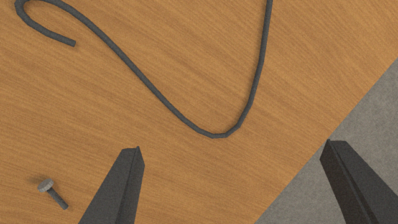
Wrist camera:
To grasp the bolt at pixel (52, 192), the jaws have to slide left.
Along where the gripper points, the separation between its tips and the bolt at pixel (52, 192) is 6 cm.
